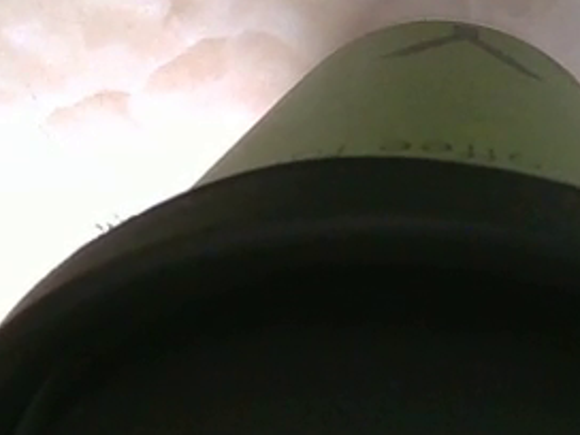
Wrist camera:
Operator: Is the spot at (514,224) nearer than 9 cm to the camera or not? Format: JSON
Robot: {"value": true}
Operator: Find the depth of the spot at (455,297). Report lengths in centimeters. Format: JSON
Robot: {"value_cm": 6.0}
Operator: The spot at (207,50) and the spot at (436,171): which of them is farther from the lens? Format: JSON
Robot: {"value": "spot at (207,50)"}
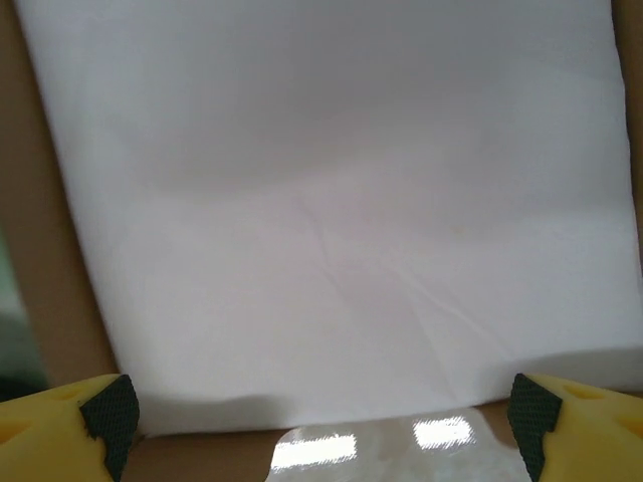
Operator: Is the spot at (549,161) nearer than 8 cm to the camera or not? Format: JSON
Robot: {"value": false}
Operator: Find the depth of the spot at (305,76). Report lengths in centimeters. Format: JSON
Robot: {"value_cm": 13.8}
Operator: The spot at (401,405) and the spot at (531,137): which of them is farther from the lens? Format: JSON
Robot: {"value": "spot at (401,405)"}
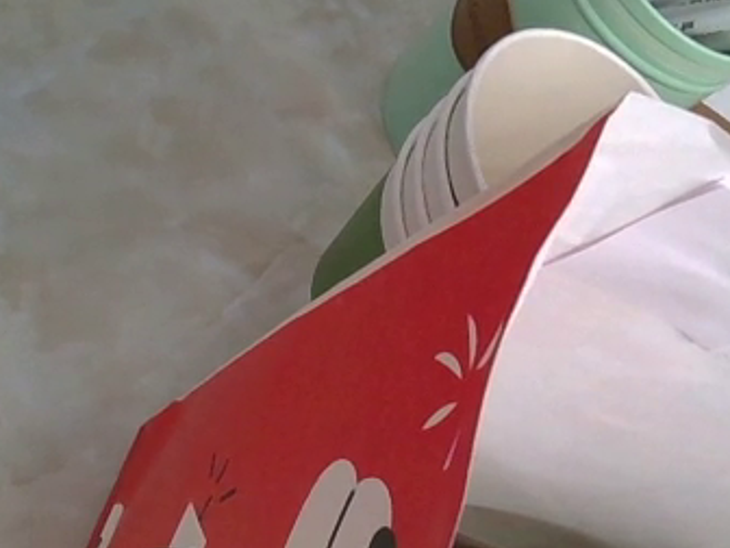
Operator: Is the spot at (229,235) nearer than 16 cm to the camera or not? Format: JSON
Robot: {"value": false}
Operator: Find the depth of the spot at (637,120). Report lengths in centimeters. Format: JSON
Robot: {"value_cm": 11.5}
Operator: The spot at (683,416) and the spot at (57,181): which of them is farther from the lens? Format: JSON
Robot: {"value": "spot at (57,181)"}
